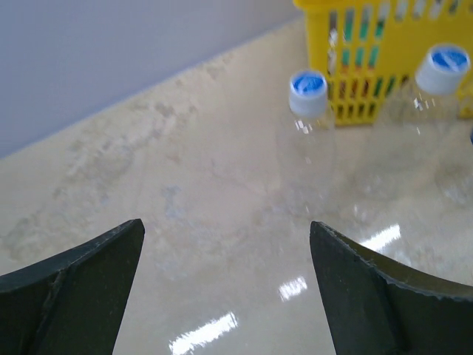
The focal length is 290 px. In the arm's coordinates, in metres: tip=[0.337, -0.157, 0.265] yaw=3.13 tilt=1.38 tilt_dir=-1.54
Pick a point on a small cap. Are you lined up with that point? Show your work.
Small cap: pixel (444, 68)
Where the gripper would land, going straight down: (270, 299)
Error right in the image ≈ 0.159 m
Error up in the image ≈ 0.126 m
Image right, in the arm's axes = (cos(yaw), sin(yaw)) = (cos(3.13), sin(3.13)) = (-1.000, 0.012)
Image up, in the arm's axes = (-sin(yaw), cos(yaw)) = (-0.012, -1.000)
Move = error right · image right + error up · image up = 0.159 · (-1.000, 0.012) + 0.126 · (-0.012, -1.000) = (-0.161, -0.124) m
New position = tip + move = (0.337, -0.157) + (-0.161, -0.124) = (0.176, -0.281) m
Length of the move = √((-0.161)² + (-0.124)²) = 0.203 m
Lined up (within 0.02 m)? 0.203 ≥ 0.02, so no
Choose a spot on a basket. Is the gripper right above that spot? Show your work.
Basket: pixel (368, 44)
Where the gripper would land, going straight down: (270, 299)
Error right in the image ≈ 0.133 m
Error up in the image ≈ 0.225 m
Image right, in the arm's axes = (cos(yaw), sin(yaw)) = (cos(3.13), sin(3.13)) = (-1.000, 0.012)
Image up, in the arm's axes = (-sin(yaw), cos(yaw)) = (-0.012, -1.000)
Move = error right · image right + error up · image up = 0.133 · (-1.000, 0.012) + 0.225 · (-0.012, -1.000) = (-0.136, -0.223) m
New position = tip + move = (0.337, -0.157) + (-0.136, -0.223) = (0.201, -0.380) m
Length of the move = √((-0.136)² + (-0.223)²) = 0.261 m
Lined up (within 0.02 m)? 0.261 ≥ 0.02, so no
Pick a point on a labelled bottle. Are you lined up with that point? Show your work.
Labelled bottle: pixel (306, 133)
Where the gripper would land, going straight down: (270, 299)
Error right in the image ≈ 0.055 m
Error up in the image ≈ 0.111 m
Image right, in the arm's axes = (cos(yaw), sin(yaw)) = (cos(3.13), sin(3.13)) = (-1.000, 0.012)
Image up, in the arm's axes = (-sin(yaw), cos(yaw)) = (-0.012, -1.000)
Move = error right · image right + error up · image up = 0.055 · (-1.000, 0.012) + 0.111 · (-0.012, -1.000) = (-0.056, -0.110) m
New position = tip + move = (0.337, -0.157) + (-0.056, -0.110) = (0.281, -0.267) m
Length of the move = √((-0.056)² + (-0.110)²) = 0.123 m
Lined up (within 0.02 m)? 0.123 ≥ 0.02, so no
